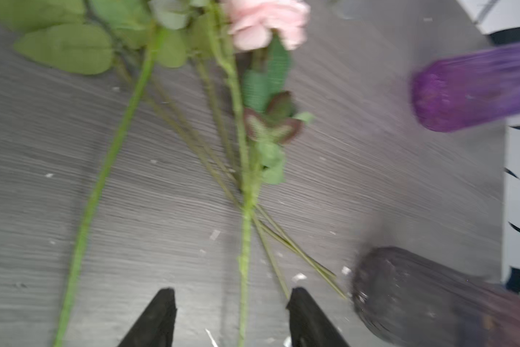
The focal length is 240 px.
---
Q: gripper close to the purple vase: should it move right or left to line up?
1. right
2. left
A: 1
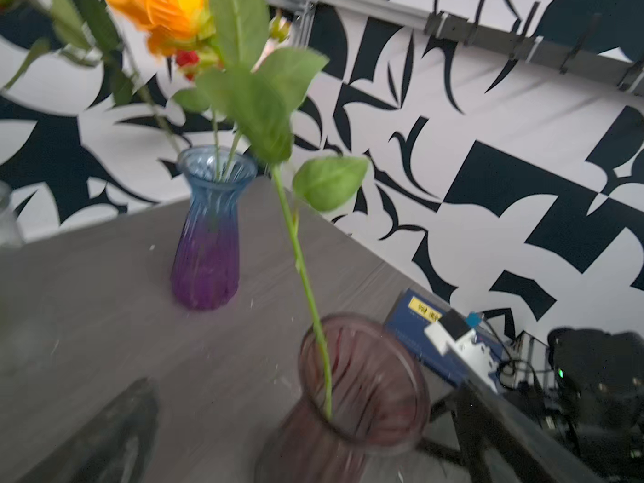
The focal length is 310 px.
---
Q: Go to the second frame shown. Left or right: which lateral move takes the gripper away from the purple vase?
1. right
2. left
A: 1
